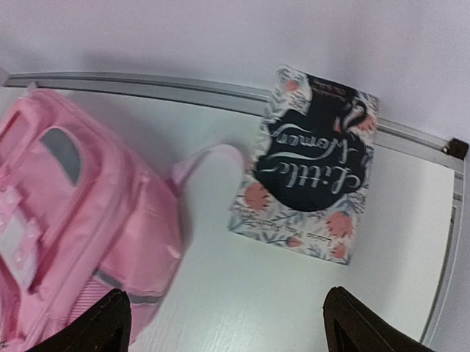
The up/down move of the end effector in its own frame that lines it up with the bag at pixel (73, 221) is 0.04 m down.
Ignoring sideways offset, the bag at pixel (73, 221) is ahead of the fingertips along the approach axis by 0.11 m.
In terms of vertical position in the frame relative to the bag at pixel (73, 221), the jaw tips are further down.
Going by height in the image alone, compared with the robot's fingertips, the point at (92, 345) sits lower.
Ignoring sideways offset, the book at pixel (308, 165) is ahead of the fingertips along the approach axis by 0.17 m.
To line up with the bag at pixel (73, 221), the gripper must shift left.
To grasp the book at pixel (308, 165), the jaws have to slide right.
